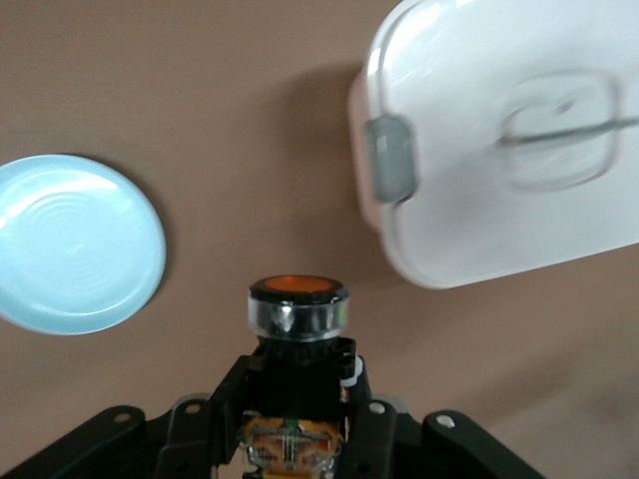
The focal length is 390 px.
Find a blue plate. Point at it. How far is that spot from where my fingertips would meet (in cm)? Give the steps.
Where the fingertips would meet: pixel (298, 390), depth ≈ 16.4 cm
Blue plate: pixel (83, 246), depth ≈ 39.6 cm
Ahead = object depth − fingertip depth = 39.6 − 16.4 = 23.2 cm
Right of the fingertips ≈ -23.7 cm
Down from the fingertips ≈ -5.9 cm
Distance = √(ahead² + right² + down²) = √(23.2² + (-23.7)² + (-5.9)²) = 33.7 cm
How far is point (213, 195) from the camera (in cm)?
42.1
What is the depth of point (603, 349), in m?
0.603
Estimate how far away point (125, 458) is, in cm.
10.1
